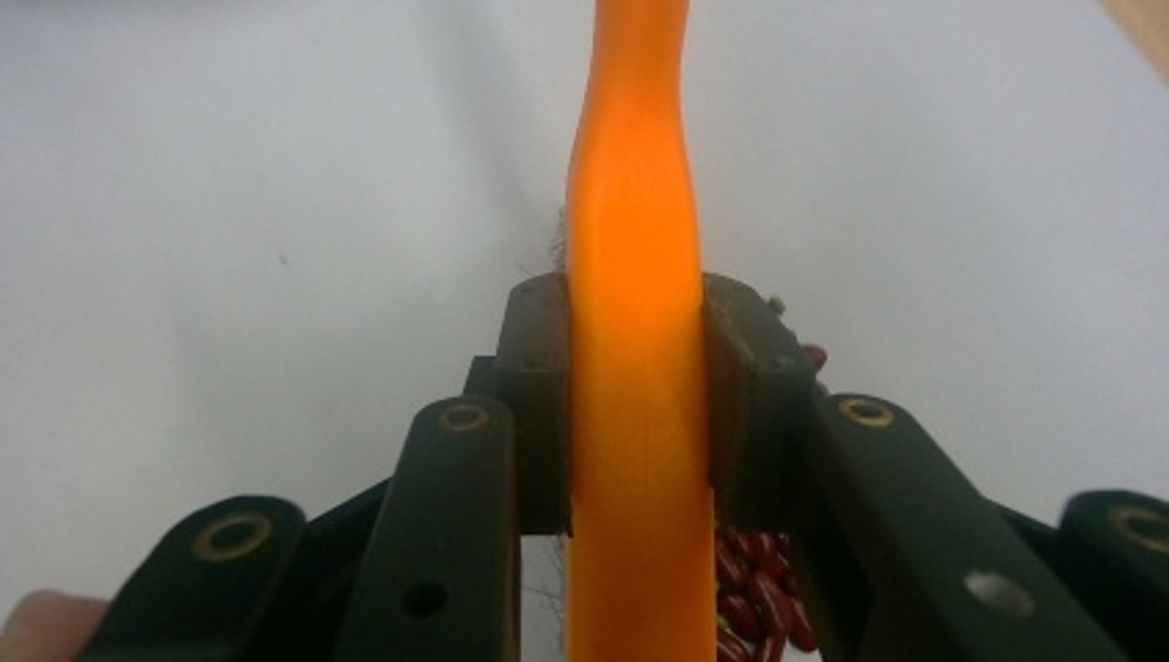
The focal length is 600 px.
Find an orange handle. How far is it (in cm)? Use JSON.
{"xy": [643, 506], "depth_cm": 8.7}
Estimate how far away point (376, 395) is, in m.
0.171
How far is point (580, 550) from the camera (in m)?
0.088
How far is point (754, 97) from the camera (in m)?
0.199
